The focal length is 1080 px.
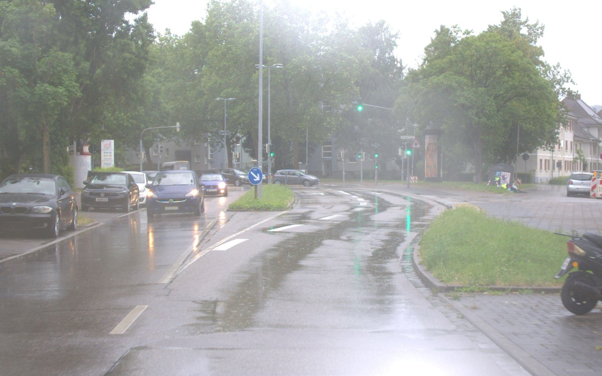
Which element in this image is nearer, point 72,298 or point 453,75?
point 72,298

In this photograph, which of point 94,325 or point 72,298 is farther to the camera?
point 72,298

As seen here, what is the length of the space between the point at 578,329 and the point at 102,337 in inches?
175

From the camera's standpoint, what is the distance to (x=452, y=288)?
43.1ft

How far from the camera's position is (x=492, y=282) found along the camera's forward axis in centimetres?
1330

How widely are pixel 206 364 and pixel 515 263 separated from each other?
22.1ft

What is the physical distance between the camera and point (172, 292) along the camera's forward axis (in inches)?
512

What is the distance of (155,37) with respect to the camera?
5866cm

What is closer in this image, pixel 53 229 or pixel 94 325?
pixel 94 325

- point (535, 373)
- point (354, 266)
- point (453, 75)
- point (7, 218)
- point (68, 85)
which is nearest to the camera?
point (535, 373)

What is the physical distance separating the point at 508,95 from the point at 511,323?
210 feet

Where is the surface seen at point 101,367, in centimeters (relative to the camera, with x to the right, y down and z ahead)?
(-153, 137, 833)

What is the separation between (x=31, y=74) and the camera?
29.3 metres

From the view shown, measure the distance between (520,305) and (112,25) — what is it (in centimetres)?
4982

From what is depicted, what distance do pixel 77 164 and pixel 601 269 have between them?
2009 inches

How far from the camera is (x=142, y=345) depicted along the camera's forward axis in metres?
9.34

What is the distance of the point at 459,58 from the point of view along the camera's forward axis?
72.2 m

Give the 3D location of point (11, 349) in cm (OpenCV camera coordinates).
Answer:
(-248, 137, 928)

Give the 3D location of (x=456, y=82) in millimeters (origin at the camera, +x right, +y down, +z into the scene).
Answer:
(9968, -6687, 69279)

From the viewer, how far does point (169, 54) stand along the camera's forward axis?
197 ft

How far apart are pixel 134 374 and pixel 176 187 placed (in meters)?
26.6

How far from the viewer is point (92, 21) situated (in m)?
56.2

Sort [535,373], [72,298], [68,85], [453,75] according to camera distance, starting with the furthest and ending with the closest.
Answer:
[453,75] > [68,85] > [72,298] > [535,373]
